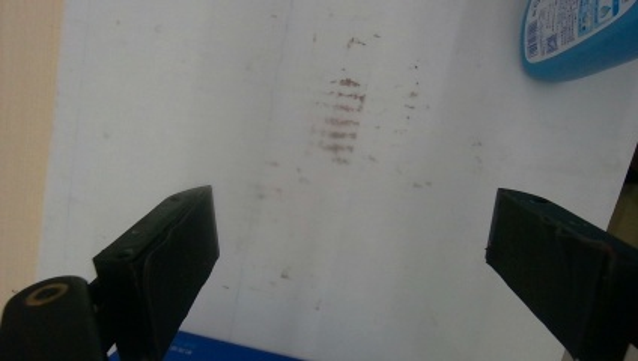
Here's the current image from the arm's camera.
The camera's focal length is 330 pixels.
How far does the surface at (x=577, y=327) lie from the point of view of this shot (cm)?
6.3

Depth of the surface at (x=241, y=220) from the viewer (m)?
0.296

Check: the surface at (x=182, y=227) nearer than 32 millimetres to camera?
No.

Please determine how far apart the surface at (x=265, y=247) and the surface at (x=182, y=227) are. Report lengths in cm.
22.7

